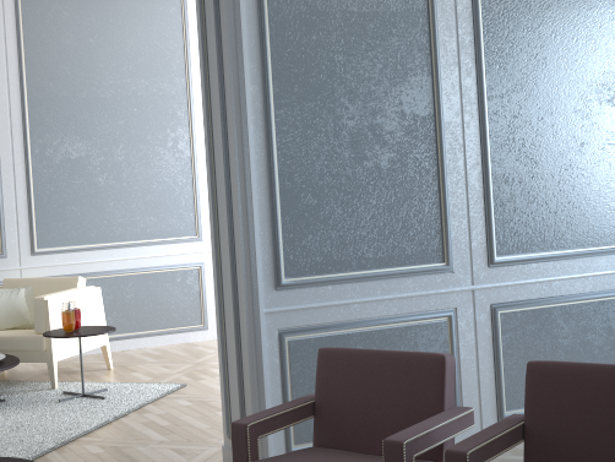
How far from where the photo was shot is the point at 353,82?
14.5 ft

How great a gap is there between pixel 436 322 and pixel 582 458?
1648 millimetres

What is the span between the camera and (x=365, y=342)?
4475 mm

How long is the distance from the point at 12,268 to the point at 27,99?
1.19 m

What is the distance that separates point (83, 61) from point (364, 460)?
5061 millimetres

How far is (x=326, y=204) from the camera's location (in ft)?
14.4

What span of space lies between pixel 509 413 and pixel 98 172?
12.8 feet

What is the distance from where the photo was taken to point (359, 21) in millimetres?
4437

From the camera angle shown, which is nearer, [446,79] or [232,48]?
[232,48]

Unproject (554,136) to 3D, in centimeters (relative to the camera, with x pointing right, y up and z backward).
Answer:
(107, 41, -489)

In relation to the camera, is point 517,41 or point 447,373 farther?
point 517,41

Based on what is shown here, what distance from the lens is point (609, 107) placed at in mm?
5029

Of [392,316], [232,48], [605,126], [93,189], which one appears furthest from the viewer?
[93,189]

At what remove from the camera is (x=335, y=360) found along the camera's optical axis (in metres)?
3.49

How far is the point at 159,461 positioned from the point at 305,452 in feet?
4.88

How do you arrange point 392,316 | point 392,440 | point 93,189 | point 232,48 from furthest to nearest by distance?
point 93,189 → point 392,316 → point 232,48 → point 392,440

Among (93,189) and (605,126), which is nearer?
(605,126)

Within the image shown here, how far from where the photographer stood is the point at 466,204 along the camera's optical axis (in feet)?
15.4

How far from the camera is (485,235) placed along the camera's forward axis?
4.73m

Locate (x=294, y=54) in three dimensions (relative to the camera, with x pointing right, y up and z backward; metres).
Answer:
(-0.05, 0.70, -4.30)

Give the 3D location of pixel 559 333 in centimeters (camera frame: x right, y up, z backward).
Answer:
(109, -45, -492)

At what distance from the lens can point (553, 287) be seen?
4.90m

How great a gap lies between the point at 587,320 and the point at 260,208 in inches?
65.5
